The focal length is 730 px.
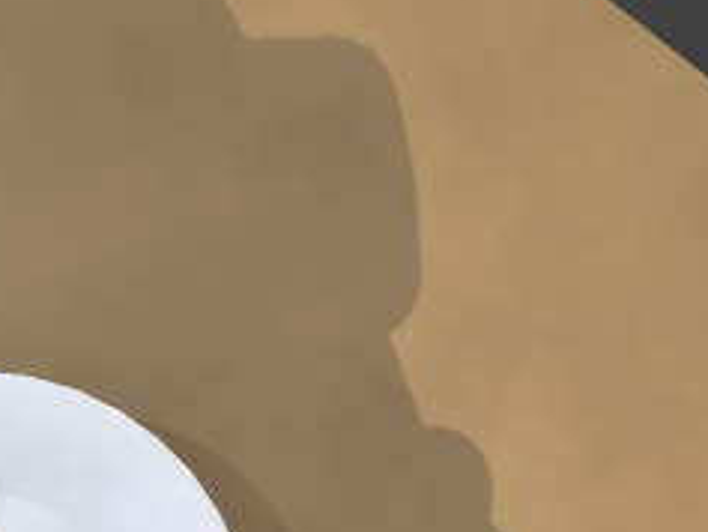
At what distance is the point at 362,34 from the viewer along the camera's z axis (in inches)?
10.12

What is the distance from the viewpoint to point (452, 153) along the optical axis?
0.256 metres

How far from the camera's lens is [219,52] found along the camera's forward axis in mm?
242

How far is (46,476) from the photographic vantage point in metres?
0.187
